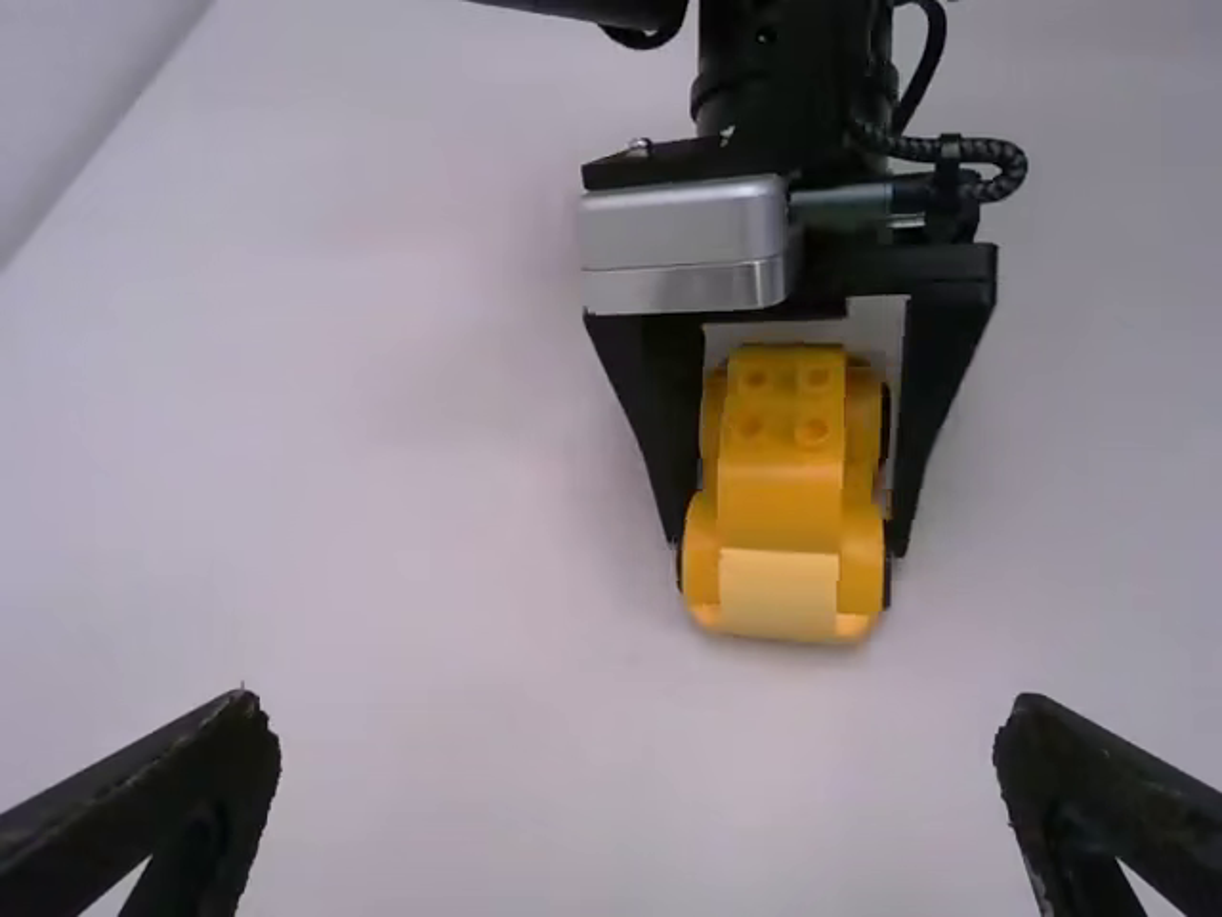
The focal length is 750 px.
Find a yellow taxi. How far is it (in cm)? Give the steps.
Location: (785, 478)
Opposite edges: (783, 344), (783, 640)
Apparent span = 640 - 344 = 296 px
Physical span ≈ 8.2 cm
Distance = focal length · physical span / apparent span = 750 · 8.2 / 296 = 20.8 cm
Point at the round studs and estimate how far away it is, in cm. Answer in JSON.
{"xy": [818, 430], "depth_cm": 19.4}
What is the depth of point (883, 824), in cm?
19.7
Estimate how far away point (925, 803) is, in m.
0.197
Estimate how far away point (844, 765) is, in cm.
20.5
